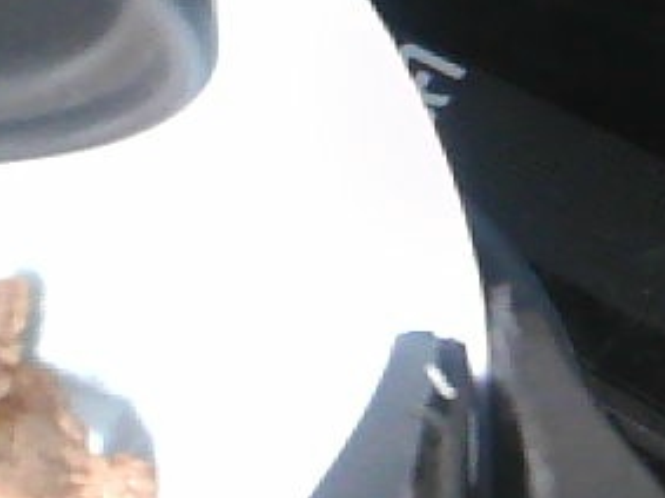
1. What's the straight distance from the spot at (351, 337) over to the plate at (294, 196)?
Straight line: 0.017 m.
2. I'd like the distance from the camera to the spot at (139, 259).
It's 0.162 m away.
3. quick q: the spot at (193, 379) under 0.38 m from the cam?
yes
4. Which is closest to the camera between the spot at (132, 306) and the spot at (351, 337)?
The spot at (351, 337) is the nearer one.
5. What's the depth to the plate at (294, 196)?
Estimated at 0.135 m.
6. Does the spot at (116, 424) fall at a range of less than 0.08 m from the camera?
no
7. The spot at (144, 27) is how far from the camera?
0.149 m or so.
